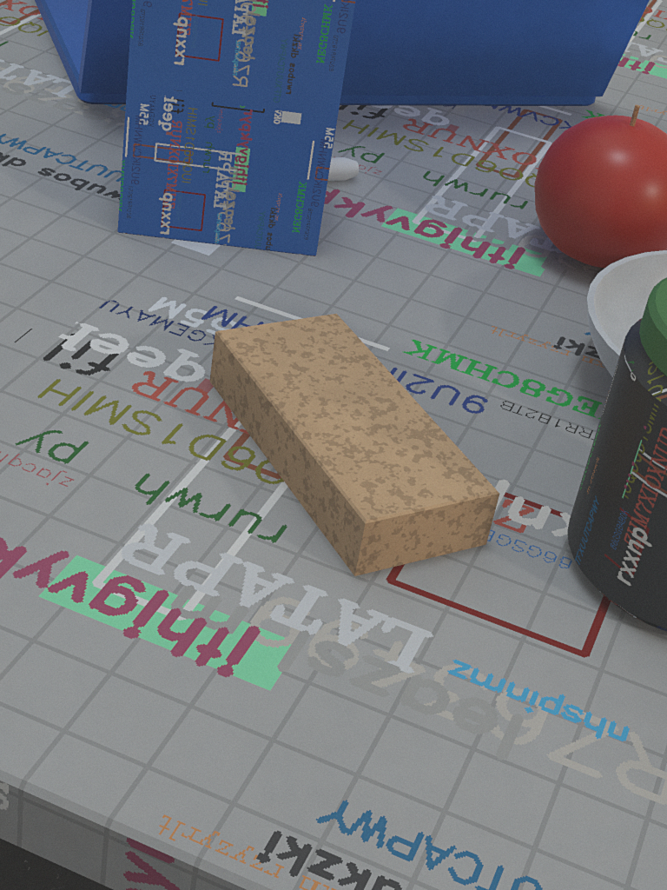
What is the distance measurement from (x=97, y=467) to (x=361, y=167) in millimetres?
315

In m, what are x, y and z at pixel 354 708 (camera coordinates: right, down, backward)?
(0.007, 0.085, -0.469)

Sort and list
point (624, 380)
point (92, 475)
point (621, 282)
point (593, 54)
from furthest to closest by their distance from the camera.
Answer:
point (593, 54), point (621, 282), point (92, 475), point (624, 380)

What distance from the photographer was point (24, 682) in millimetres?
457

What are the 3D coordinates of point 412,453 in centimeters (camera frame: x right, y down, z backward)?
(3.0, 0.3, -54.3)

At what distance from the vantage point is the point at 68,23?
87.8cm

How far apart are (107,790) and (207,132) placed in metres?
0.346

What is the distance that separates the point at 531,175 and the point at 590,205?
0.429ft

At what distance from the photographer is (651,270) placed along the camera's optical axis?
68.1cm

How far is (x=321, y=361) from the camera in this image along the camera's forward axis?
58.6cm

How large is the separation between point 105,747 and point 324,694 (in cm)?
7.4

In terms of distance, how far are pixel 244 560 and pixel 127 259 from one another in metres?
0.216

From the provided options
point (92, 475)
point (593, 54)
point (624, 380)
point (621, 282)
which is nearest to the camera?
point (624, 380)

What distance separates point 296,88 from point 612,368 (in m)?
0.193

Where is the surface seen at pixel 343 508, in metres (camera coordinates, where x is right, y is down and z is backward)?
(0.004, 0.022, -0.519)

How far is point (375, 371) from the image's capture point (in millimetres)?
585

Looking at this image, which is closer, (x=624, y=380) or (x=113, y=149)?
(x=624, y=380)

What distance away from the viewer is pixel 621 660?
0.506 m

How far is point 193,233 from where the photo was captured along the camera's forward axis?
701mm

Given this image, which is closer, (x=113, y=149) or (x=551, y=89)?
(x=113, y=149)

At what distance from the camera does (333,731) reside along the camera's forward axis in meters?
0.459

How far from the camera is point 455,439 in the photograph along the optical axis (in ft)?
1.971

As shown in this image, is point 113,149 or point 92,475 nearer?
point 92,475
